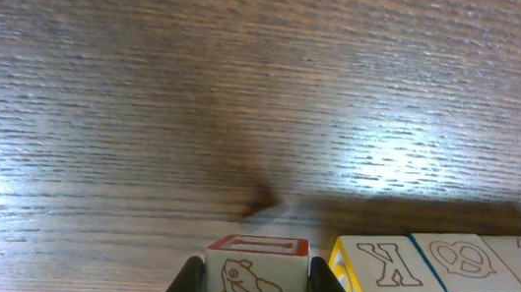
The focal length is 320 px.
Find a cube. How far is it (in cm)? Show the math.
Position in the image: (256, 265)
Edges: (206, 285), (305, 286)
Size in pixels = √((305 - 206)² + (286 - 285)²) = 99 px
True size ≈ 2.7 cm
Depth = focal length × true size / size in pixels = 320 × 2.7 / 99 = 8.7 cm
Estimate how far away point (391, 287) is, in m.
0.11
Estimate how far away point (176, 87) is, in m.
0.09
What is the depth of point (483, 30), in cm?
8.9
